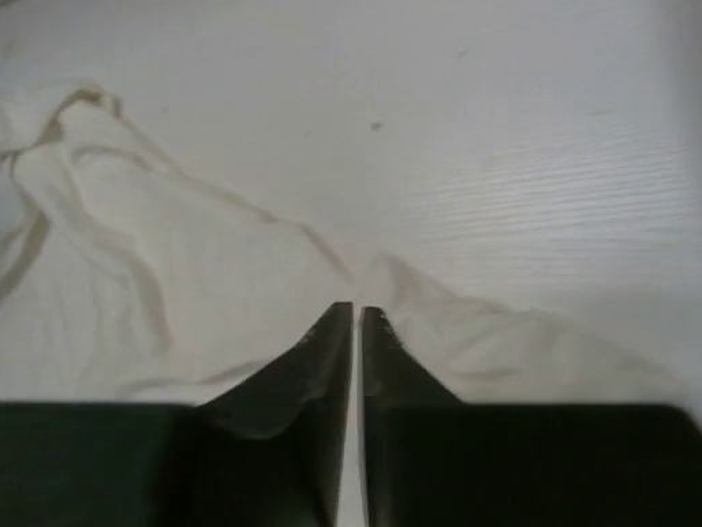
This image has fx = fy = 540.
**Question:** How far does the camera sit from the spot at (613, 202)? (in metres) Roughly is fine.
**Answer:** Around 0.29 metres.

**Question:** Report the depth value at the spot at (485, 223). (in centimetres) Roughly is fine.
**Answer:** It's about 33 centimetres away.

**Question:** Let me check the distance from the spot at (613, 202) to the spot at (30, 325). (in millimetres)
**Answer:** 537 millimetres or so.

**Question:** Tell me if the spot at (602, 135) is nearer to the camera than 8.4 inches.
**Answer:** no

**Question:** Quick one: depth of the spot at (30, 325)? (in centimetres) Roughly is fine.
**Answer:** Looks like 54 centimetres.

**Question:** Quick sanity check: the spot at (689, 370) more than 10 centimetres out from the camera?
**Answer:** yes

